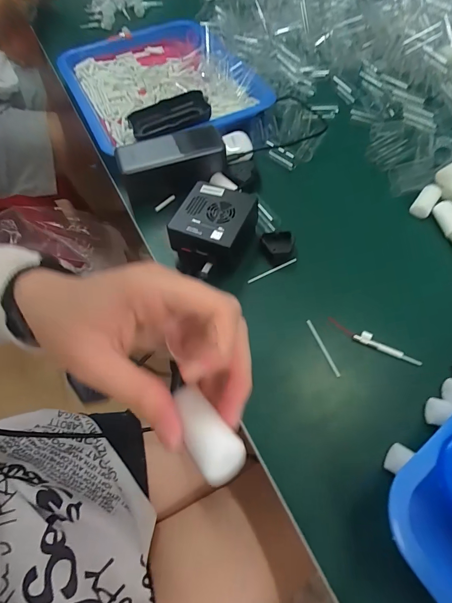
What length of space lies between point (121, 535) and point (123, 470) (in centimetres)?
7.0

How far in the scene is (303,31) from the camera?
1.904 feet

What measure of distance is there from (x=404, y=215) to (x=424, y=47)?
1.021 ft

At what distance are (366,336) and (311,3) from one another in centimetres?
65.8

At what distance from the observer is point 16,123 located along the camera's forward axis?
77.9 centimetres

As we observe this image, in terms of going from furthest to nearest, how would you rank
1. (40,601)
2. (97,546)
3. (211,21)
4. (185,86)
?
1. (211,21)
2. (185,86)
3. (97,546)
4. (40,601)

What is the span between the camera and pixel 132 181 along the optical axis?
42.1 centimetres

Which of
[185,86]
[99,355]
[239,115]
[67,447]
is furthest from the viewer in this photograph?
[185,86]

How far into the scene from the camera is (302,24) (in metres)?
0.568

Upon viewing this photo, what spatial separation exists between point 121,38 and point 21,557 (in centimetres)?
76.1

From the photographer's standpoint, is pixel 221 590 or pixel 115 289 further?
pixel 221 590

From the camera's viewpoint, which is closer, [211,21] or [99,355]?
[99,355]

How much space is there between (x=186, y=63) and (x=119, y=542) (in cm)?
67.8

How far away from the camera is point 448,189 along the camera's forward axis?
386mm

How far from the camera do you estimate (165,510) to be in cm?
42.0

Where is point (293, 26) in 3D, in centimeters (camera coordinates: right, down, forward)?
(11.6, -47.5, 57.5)

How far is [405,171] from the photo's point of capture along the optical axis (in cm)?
41.7

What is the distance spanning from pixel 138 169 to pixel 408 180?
12.87 inches

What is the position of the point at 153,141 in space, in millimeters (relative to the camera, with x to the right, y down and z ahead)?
(-88, -195, 404)

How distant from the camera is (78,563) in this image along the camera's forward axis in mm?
324

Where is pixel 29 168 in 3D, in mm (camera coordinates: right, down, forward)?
(-485, -326, 820)

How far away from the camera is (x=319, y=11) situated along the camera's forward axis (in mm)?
607

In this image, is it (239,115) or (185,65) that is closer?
(239,115)
